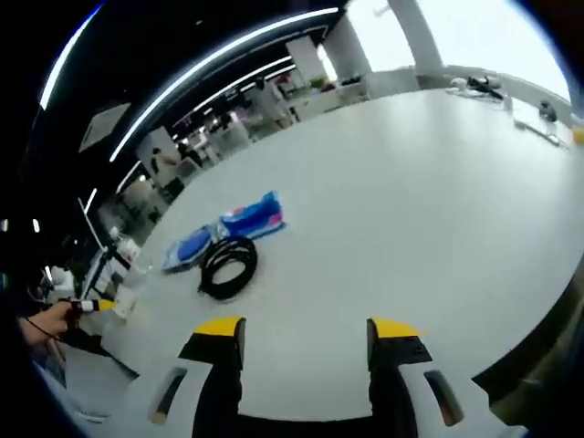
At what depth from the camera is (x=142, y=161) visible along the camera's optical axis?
3.257m

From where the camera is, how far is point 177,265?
36.4cm

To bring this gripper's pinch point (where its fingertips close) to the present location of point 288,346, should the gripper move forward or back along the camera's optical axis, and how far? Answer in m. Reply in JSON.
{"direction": "forward", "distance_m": 0.040}

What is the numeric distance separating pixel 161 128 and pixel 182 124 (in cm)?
160.0

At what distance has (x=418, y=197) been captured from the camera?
0.239 metres

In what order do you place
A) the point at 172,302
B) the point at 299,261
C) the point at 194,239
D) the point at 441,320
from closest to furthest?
the point at 441,320 < the point at 299,261 < the point at 172,302 < the point at 194,239

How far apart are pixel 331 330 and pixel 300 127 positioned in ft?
3.022

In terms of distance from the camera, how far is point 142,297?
35.5 cm

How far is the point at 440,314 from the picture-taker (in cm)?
12.7

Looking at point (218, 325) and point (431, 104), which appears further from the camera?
point (431, 104)

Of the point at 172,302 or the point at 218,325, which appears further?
the point at 172,302

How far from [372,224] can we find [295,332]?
0.532 feet

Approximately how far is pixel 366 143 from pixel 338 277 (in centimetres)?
37.2

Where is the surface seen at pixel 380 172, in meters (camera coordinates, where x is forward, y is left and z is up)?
(0.320, -0.144, 0.102)

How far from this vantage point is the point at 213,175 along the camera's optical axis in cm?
87.7

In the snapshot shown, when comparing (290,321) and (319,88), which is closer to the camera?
(290,321)

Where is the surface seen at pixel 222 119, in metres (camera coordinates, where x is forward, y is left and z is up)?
(2.532, 1.265, 1.718)

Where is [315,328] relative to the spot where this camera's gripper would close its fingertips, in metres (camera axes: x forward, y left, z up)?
(0.044, -0.002, -0.044)

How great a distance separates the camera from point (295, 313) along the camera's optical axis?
19.4 centimetres

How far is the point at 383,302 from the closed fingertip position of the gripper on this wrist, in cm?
7.8

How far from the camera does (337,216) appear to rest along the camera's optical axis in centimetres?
28.1

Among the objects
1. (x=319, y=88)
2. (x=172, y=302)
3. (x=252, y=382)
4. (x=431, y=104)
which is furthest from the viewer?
(x=319, y=88)

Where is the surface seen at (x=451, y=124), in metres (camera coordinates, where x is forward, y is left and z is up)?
(0.362, -0.421, 0.292)

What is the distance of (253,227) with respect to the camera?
1.122 ft

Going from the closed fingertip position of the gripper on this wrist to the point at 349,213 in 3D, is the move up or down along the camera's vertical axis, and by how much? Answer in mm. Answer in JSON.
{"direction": "up", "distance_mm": 76}

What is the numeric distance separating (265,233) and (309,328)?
0.183 meters

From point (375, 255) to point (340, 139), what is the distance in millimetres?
432
